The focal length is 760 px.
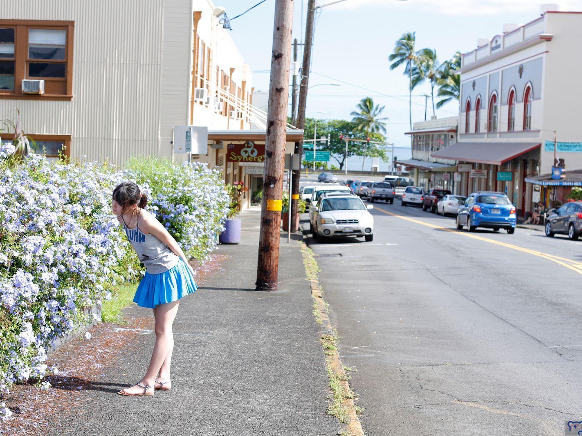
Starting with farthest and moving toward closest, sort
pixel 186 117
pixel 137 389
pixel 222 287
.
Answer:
1. pixel 186 117
2. pixel 222 287
3. pixel 137 389

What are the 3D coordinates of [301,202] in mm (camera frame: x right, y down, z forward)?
(479, -727, 35466)

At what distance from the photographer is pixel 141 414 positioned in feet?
18.8

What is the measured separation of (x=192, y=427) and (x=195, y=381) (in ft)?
4.00

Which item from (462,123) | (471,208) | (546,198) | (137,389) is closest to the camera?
(137,389)

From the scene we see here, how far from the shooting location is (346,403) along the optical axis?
6.35m

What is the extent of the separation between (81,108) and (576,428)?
1789 cm

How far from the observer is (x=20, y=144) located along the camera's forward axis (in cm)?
1412

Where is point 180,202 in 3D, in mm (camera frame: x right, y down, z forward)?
(-1906, -261, 13130)

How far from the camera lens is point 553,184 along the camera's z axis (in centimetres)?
4007

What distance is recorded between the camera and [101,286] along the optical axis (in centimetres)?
704

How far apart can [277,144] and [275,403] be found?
254 inches

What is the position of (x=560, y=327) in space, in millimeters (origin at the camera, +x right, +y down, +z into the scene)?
(3652, 1480, 10209)

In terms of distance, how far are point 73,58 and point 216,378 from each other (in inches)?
638

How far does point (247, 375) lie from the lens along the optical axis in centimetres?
697

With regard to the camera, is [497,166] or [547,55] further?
[497,166]

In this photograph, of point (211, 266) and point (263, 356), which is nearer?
point (263, 356)

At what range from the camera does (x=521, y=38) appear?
156ft

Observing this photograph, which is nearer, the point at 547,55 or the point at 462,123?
the point at 547,55

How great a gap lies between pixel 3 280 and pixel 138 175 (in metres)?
7.57

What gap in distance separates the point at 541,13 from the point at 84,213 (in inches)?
1692

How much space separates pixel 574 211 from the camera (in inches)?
1136

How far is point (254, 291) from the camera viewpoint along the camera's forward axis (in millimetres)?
12185
